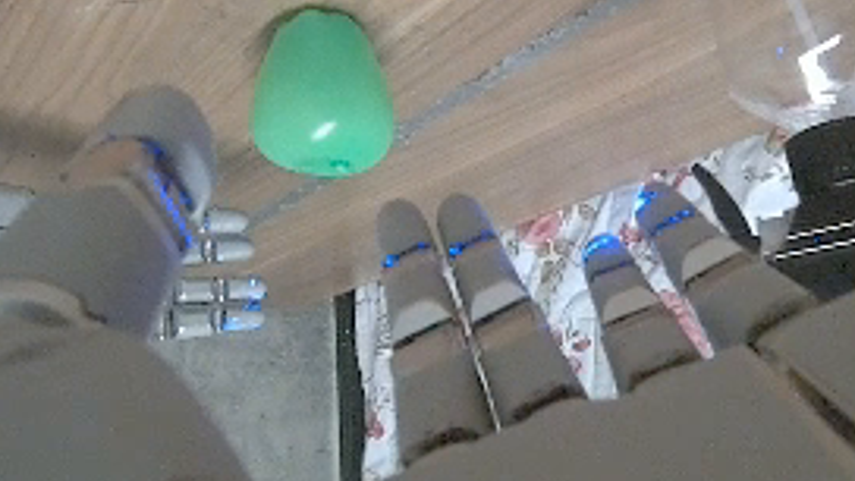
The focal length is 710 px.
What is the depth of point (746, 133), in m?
0.588
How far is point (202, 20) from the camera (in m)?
0.349
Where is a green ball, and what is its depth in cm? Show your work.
Pixel: (322, 117)
Opposite edges: (256, 92), (388, 92)
Apparent span = 388 - 256 = 132 px
Physical span ≈ 6.1 cm
Distance = focal length · physical span / apparent span = 710 · 6.1 / 132 = 32.8 cm
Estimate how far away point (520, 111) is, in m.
0.492
